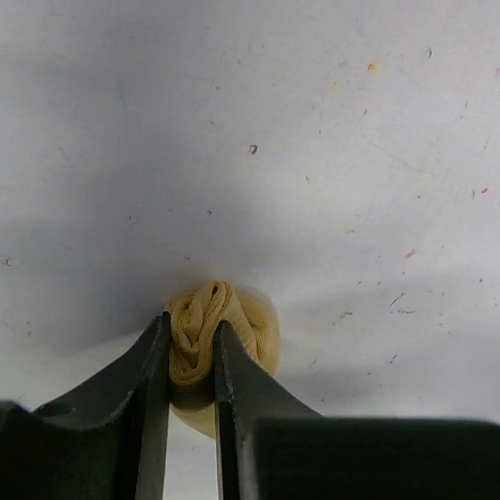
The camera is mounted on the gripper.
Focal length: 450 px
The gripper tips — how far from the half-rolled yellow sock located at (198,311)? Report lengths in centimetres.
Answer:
about 0.7 cm
